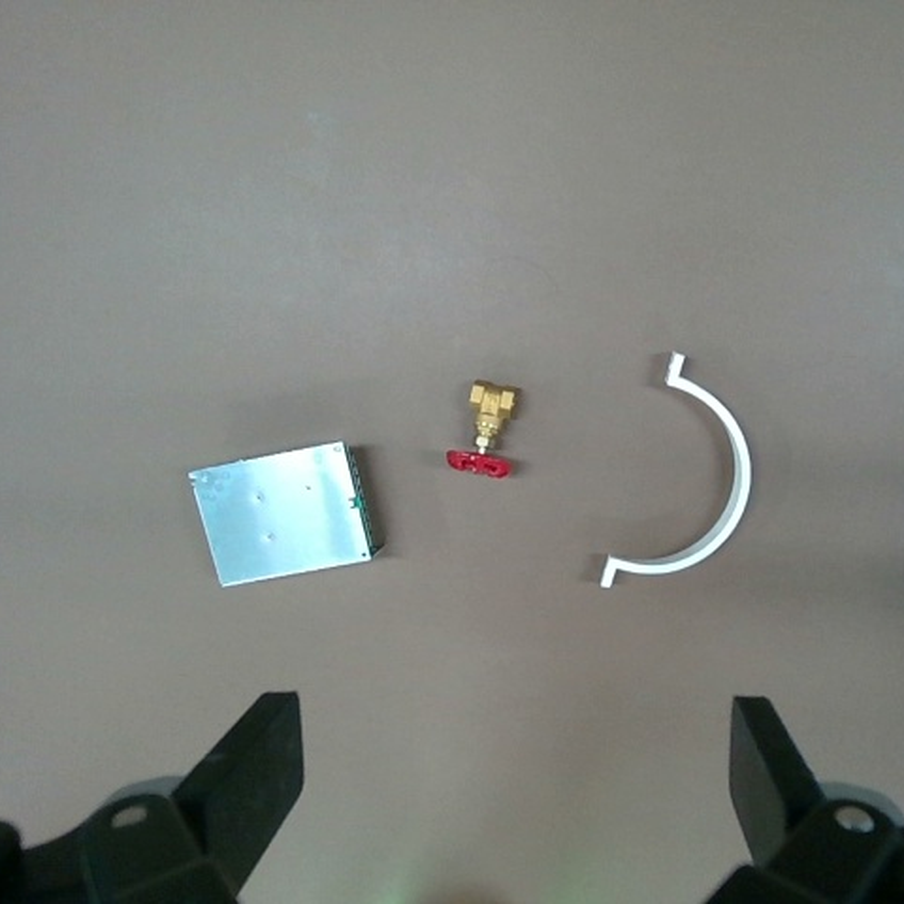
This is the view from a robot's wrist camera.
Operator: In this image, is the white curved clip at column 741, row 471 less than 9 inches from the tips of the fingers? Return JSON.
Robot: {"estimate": false}
